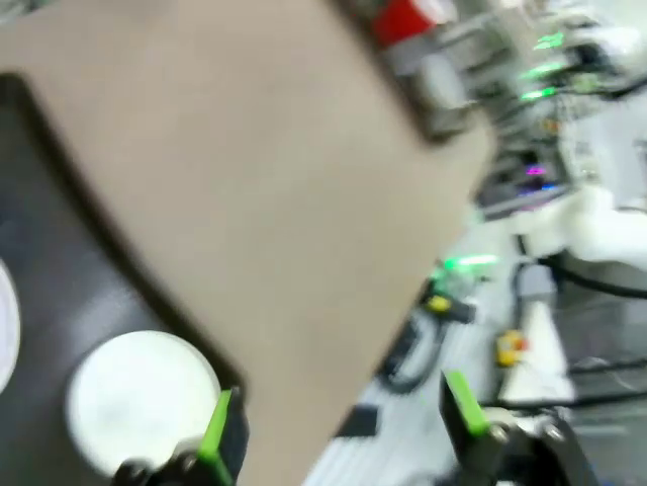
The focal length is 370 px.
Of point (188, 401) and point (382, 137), point (188, 401) is higher.
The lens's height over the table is thirty-three centimetres.
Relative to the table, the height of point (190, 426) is two centimetres.
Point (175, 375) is two centimetres above the table.
